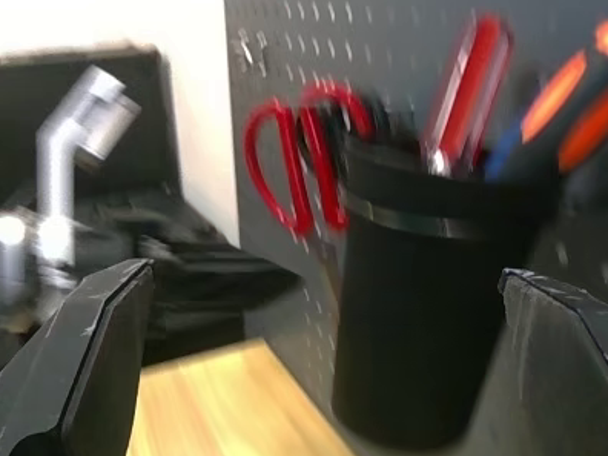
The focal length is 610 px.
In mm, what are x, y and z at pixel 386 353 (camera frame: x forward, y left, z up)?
(230, -31, -47)

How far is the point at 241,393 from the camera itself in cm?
60.1

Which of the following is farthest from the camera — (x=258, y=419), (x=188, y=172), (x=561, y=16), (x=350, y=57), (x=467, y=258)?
(x=188, y=172)

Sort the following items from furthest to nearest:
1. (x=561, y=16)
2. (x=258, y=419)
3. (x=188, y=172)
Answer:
(x=188, y=172), (x=258, y=419), (x=561, y=16)

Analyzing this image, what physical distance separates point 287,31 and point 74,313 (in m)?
0.43

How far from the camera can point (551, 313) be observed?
0.11 m

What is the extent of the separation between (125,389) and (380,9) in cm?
32.1

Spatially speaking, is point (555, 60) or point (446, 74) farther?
point (446, 74)

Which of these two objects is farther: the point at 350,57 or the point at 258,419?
the point at 258,419

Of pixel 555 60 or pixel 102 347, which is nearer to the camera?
pixel 102 347

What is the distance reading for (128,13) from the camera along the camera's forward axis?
5.512ft

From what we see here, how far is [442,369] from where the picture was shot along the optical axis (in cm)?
22.6

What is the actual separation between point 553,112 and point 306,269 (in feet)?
1.16

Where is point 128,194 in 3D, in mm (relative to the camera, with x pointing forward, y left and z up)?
(1587, 460, 90)

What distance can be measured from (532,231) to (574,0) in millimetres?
106

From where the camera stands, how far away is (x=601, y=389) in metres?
0.09

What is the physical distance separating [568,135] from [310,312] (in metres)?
0.37

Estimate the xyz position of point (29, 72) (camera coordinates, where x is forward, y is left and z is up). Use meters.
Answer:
(1.558, 0.707, 0.401)

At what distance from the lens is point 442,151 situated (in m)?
0.25

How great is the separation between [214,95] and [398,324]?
1.11 metres

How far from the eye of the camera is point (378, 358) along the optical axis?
232 millimetres

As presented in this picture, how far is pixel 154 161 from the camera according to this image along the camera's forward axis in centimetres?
161.5

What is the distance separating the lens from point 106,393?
0.09m
